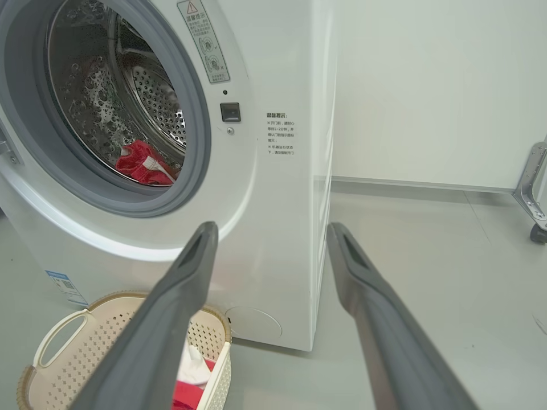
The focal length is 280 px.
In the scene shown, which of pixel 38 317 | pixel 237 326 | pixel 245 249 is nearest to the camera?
pixel 245 249

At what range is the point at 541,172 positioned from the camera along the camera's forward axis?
79.5 cm

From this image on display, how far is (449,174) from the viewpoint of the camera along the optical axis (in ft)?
2.820

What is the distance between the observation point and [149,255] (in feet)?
1.461

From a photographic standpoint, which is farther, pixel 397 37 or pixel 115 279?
pixel 397 37

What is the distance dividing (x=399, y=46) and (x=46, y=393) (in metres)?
0.993

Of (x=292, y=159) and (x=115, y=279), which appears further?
(x=115, y=279)

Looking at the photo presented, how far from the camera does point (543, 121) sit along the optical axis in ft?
2.383

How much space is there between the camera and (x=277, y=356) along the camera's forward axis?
51.3 cm

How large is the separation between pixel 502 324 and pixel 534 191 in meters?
0.497

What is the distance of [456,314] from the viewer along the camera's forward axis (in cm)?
57.3

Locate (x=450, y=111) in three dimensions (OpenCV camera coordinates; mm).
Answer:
(470, -249, 769)

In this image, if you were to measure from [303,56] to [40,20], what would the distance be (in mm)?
344

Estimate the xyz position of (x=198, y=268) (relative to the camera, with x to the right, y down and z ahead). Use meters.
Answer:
(-0.023, 0.019, 0.081)

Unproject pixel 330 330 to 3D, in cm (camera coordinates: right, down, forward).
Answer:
(11.7, 25.9, 55.7)

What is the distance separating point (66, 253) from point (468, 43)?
987mm

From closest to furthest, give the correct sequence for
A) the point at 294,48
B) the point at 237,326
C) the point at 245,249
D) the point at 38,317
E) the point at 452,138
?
the point at 294,48
the point at 245,249
the point at 237,326
the point at 38,317
the point at 452,138

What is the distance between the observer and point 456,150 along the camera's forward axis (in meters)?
0.818

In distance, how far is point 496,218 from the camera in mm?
841

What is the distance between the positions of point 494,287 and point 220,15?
753 millimetres

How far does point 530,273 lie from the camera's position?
651 mm

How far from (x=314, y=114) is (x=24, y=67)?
15.72 inches

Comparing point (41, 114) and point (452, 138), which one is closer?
point (41, 114)
